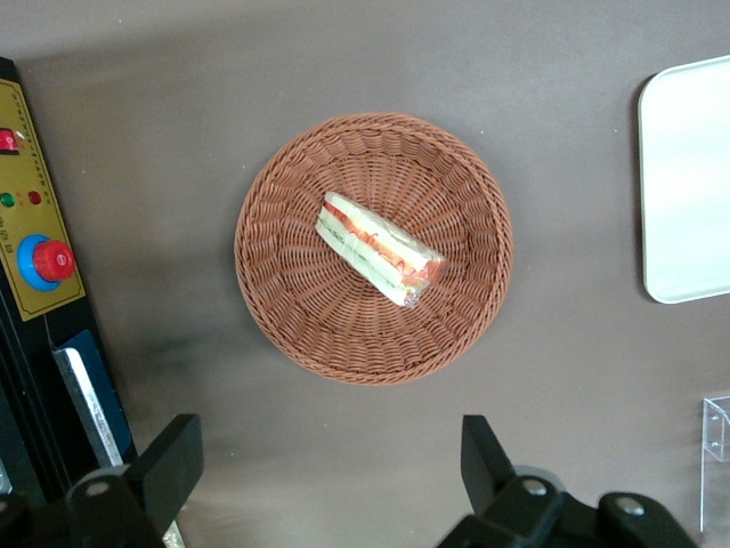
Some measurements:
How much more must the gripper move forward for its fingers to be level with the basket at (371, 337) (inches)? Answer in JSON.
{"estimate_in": 14.4}

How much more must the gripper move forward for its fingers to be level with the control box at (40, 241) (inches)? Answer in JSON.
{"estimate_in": 11.2}

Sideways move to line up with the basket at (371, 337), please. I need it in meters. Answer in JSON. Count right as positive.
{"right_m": 0.018}

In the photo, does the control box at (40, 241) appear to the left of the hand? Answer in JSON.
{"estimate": true}

